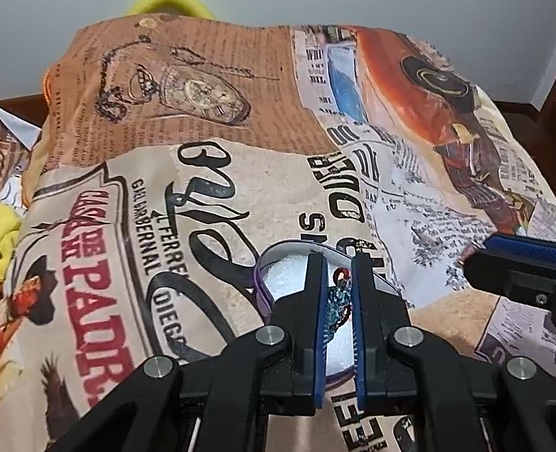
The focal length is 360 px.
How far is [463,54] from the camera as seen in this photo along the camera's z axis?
4.802 feet

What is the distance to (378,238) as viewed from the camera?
32.4cm

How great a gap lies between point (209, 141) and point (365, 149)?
0.568ft

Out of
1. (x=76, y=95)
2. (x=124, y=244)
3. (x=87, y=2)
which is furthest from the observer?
(x=87, y=2)

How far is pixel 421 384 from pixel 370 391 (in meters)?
0.01

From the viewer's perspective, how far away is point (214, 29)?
58.2 cm

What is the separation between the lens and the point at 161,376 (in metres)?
0.07

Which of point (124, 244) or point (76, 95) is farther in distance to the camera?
point (76, 95)

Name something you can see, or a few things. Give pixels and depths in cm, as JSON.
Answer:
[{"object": "heart-shaped purple tin", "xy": [265, 289], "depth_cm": 24.2}]

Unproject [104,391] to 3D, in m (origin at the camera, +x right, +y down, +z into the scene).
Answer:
(-0.108, 0.102, 0.186)

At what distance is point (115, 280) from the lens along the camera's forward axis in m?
0.25

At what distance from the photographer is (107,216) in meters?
0.30

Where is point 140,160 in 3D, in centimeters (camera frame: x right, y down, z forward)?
(-14.8, -6.5, 36.3)

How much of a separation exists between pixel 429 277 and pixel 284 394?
238 mm

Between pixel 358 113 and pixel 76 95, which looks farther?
pixel 358 113

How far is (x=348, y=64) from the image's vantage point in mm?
619

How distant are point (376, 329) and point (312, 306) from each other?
19 millimetres

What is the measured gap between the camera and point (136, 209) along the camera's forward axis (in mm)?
320
